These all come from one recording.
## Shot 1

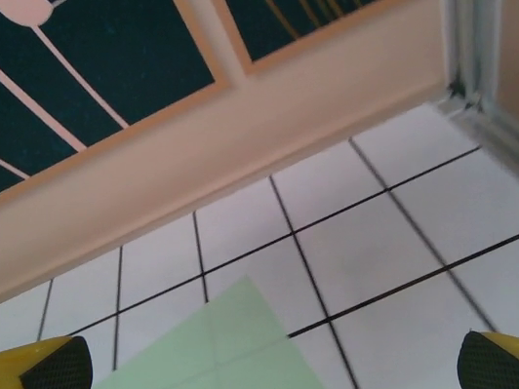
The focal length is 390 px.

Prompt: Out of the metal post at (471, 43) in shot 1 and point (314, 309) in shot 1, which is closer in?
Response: It looks like point (314, 309) in shot 1 is nearer.

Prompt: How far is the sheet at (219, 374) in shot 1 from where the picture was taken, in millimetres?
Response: About 306 millimetres.

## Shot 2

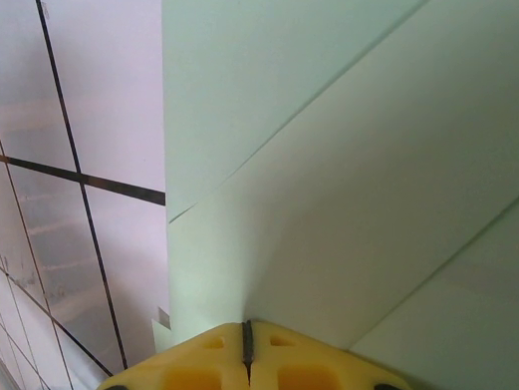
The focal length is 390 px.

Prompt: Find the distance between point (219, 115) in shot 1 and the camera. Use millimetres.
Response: The depth is 436 millimetres.

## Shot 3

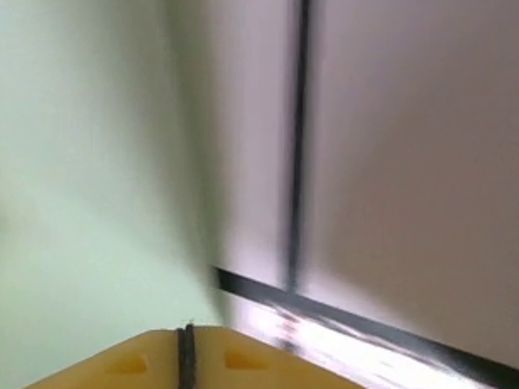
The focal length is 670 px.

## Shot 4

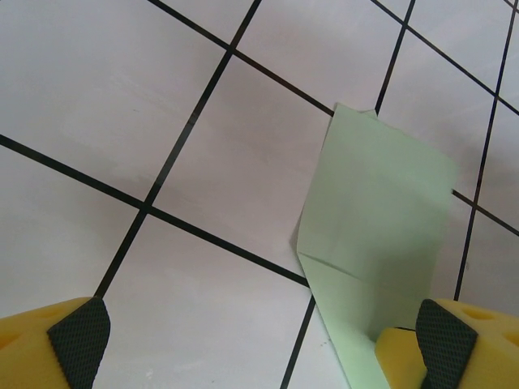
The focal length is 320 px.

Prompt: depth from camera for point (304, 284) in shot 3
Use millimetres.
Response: 112 millimetres.

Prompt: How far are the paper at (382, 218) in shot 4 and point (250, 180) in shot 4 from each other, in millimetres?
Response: roughly 88 millimetres

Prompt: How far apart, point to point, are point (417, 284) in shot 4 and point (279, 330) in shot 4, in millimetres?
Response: Looks like 97 millimetres.

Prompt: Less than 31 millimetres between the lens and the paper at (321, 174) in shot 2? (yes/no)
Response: no

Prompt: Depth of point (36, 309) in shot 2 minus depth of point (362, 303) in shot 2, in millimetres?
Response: Roughly 191 millimetres farther from the camera.

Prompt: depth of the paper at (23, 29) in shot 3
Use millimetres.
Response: That's 128 millimetres.

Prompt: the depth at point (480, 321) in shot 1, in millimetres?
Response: The depth is 259 millimetres.

